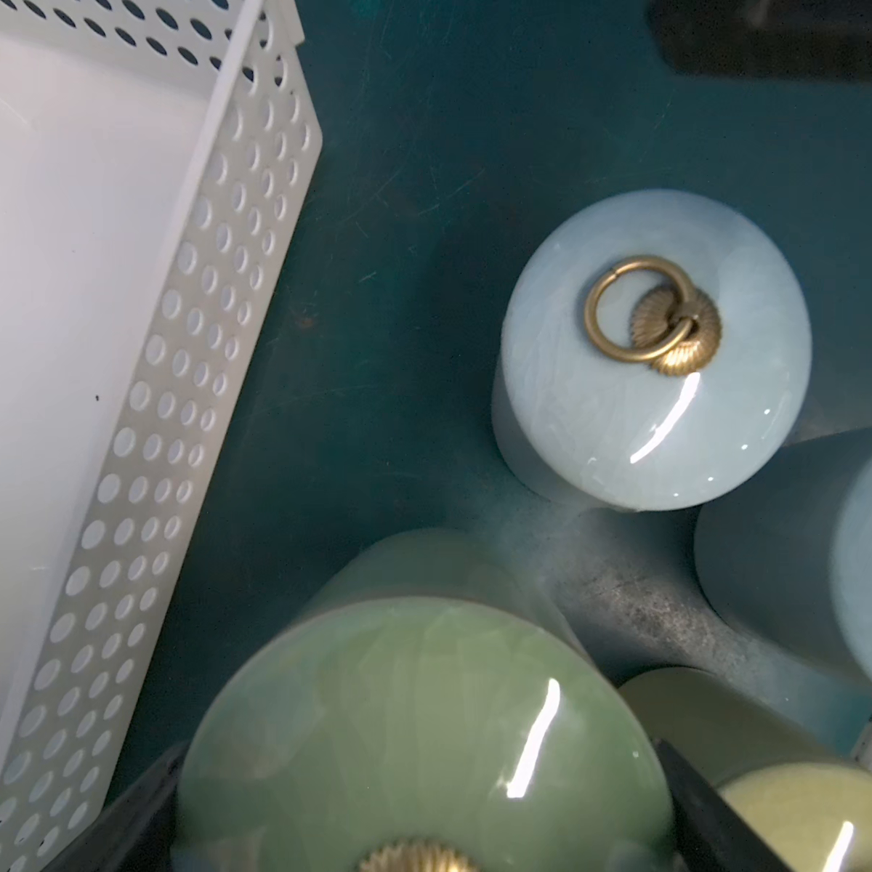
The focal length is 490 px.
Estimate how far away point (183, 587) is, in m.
0.221
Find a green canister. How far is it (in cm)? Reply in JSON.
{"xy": [421, 740], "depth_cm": 6.6}
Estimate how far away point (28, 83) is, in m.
0.233
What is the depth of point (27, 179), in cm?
23.1
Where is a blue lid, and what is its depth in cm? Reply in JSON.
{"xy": [595, 422], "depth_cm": 12.5}
